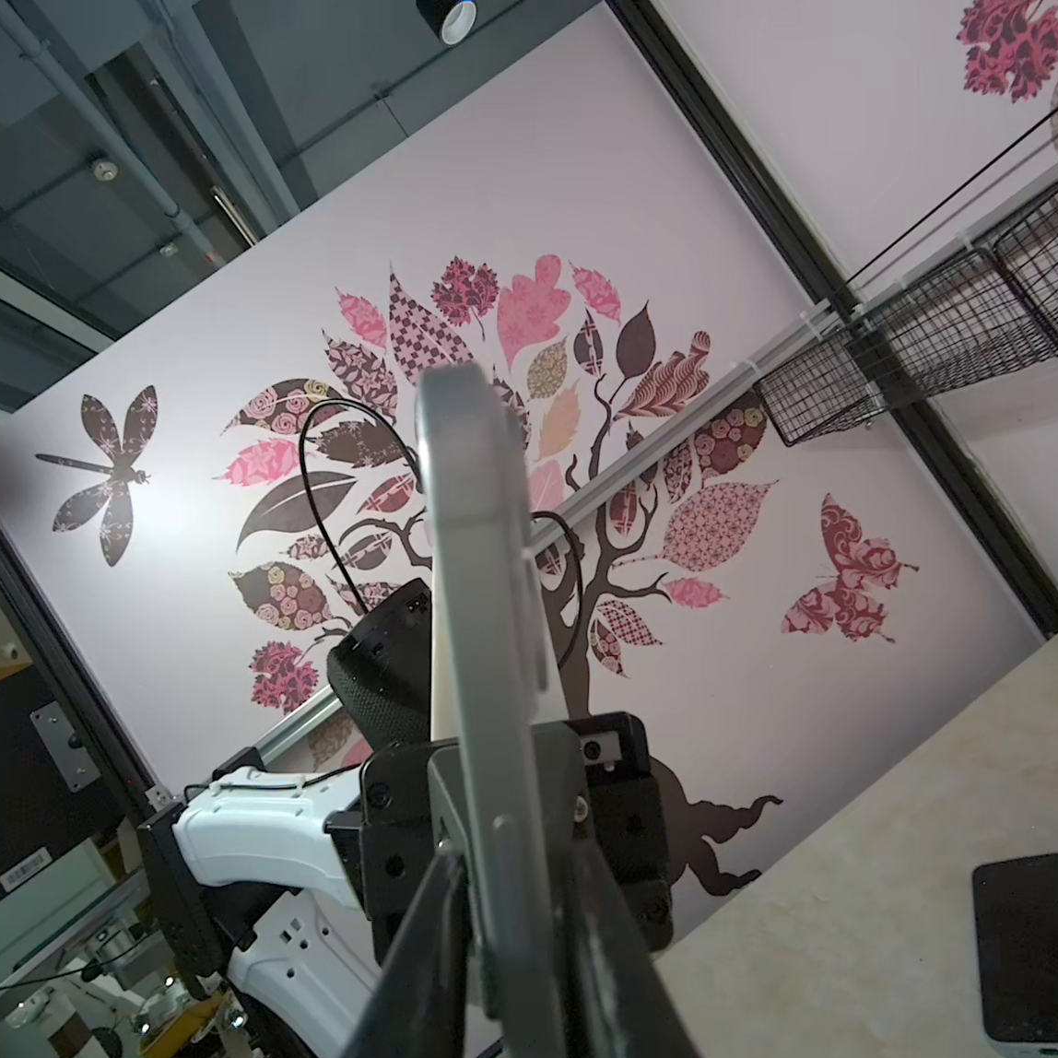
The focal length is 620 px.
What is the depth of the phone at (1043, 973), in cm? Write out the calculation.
Actual span ≈ 14.1 cm
Opposite edges: (1025, 857), (1056, 1057)
Apparent span = sqrt((1056 - 1025)^2 + (1057 - 857)^2) = 202 px
Distance = focal length * actual span / apparent span = 620 * 14.1 / 202 = 43.3 cm
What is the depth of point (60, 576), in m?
0.753
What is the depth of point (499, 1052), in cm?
6.0
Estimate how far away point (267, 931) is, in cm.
45.4
